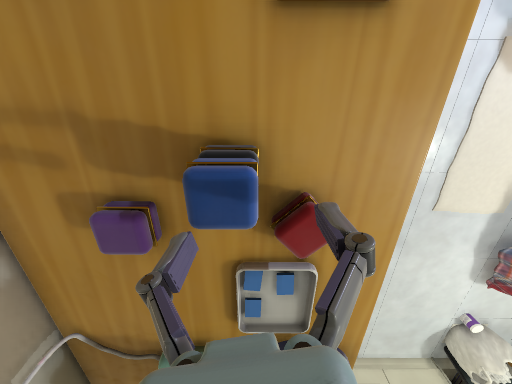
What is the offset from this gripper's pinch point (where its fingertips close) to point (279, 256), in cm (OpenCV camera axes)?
(3.1, 5.5, 12.3)

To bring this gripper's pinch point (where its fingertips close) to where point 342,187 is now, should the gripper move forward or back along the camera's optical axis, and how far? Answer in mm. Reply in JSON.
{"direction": "forward", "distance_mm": 86}

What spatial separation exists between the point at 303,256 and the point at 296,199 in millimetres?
58

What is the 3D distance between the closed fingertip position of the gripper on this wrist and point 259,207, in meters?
0.096

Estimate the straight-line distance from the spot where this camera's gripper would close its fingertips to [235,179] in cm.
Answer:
3.5

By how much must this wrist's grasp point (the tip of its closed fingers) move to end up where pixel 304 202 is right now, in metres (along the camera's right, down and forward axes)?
(0.049, -0.015, 0.071)

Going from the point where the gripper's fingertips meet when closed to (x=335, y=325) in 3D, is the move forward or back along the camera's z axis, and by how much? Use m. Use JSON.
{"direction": "back", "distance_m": 0.065}

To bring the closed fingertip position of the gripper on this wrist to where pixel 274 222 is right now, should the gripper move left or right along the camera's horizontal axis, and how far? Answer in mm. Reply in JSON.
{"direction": "right", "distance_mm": 21}

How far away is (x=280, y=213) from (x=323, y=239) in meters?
0.049

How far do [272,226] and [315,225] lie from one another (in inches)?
1.74

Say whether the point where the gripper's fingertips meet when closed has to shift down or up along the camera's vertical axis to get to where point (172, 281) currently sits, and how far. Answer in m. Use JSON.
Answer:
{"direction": "down", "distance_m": 0.020}

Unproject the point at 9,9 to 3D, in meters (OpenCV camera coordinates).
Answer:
(-0.190, -0.141, 0.155)

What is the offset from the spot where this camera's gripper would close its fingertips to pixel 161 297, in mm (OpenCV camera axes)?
(-39, 20, -41)

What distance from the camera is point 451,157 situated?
109.2 cm

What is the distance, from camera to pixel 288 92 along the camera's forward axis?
0.582 ft

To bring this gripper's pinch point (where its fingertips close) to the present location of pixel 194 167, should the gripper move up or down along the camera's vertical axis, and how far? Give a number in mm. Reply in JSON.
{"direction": "up", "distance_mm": 41}

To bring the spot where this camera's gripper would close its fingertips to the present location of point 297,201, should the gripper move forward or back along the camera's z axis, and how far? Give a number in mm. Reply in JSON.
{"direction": "forward", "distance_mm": 79}

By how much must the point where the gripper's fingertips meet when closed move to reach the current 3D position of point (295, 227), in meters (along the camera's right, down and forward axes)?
(0.039, 0.008, 0.062)

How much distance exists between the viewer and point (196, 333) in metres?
0.310

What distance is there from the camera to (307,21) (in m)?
0.158
